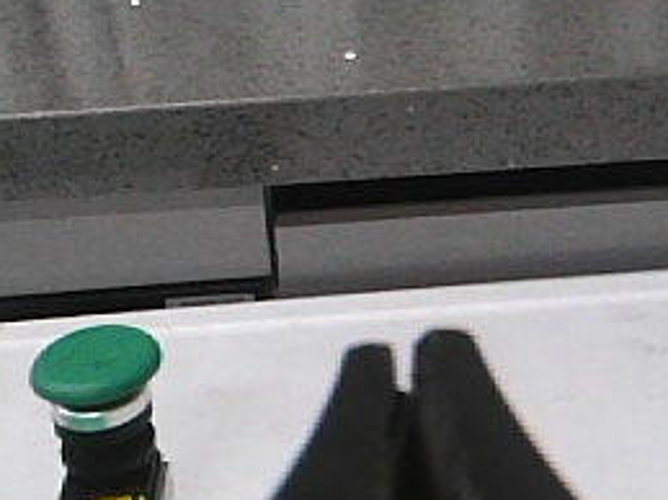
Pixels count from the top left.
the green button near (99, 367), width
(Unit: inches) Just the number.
1.5

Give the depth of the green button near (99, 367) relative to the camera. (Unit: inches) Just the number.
14.9

